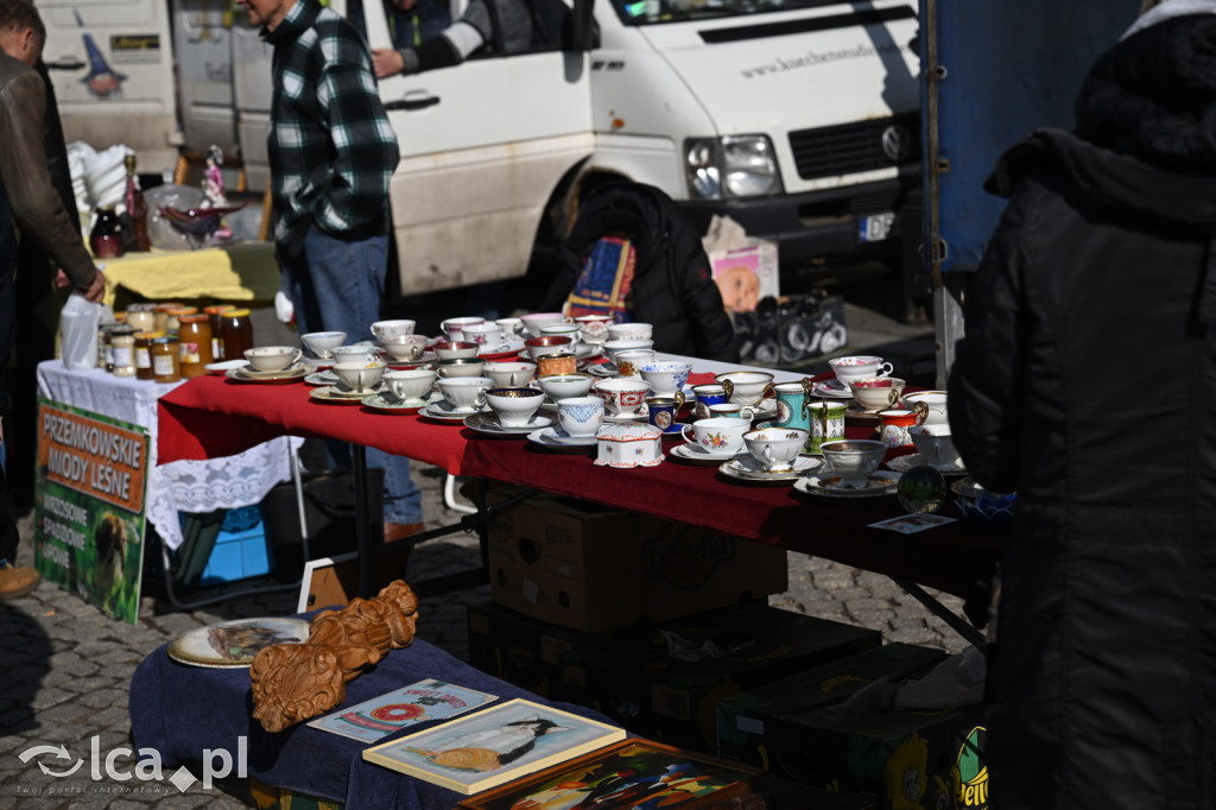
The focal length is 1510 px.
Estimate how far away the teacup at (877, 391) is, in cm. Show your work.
Endpoints: (851, 391), (905, 383)
True span ≈ 12.8 cm
Span in the image = sqrt((905 - 851)^2 + (391 - 383)^2) = 55 px
Distance = focal length * true span / span in the image = 1510 * 12.8 / 55 = 351.4 cm
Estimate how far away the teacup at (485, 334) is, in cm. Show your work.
Endpoints: (462, 334), (503, 334)
True span ≈ 12.7 cm
Span in the image = 503 - 462 = 41 px
Distance = focal length * true span / span in the image = 1510 * 12.7 / 41 = 467.7 cm
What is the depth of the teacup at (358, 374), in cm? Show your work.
Endpoints: (333, 371), (384, 369)
True span ≈ 14.1 cm
Span in the image = sqrt((384 - 333)^2 + (371 - 369)^2) = 51 px
Distance = focal length * true span / span in the image = 1510 * 14.1 / 51 = 417.5 cm
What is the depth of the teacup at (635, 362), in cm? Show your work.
Endpoints: (615, 359), (655, 359)
True span ≈ 10.6 cm
Span in the image = 655 - 615 = 40 px
Distance = focal length * true span / span in the image = 1510 * 10.6 / 40 = 400.1 cm
